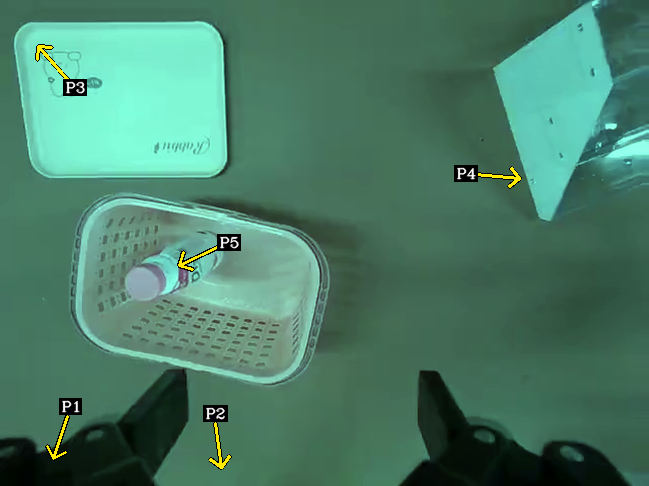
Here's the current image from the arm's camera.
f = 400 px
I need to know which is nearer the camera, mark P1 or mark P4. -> Mark P1.
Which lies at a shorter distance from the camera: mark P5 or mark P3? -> Mark P5 is nearer.
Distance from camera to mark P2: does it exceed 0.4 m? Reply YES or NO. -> YES
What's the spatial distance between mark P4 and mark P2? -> I'd say 0.698 m.
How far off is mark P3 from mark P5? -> Just about 0.421 m.
